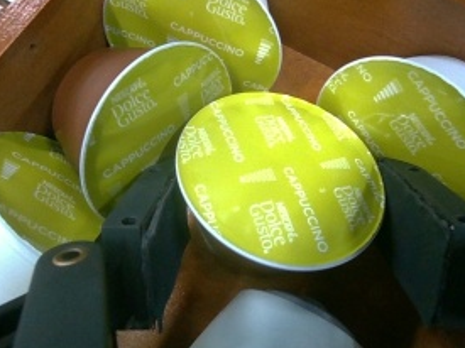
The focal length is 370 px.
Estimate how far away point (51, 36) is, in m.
0.093
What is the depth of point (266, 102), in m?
0.093
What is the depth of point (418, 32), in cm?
10.5
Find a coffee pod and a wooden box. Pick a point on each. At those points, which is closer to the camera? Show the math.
Coffee pod: at (278, 173), depth ~ 8.1 cm
Wooden box: at (357, 7), depth ~ 10.8 cm
Comparison: 8.1 < 10.8
Answer: coffee pod
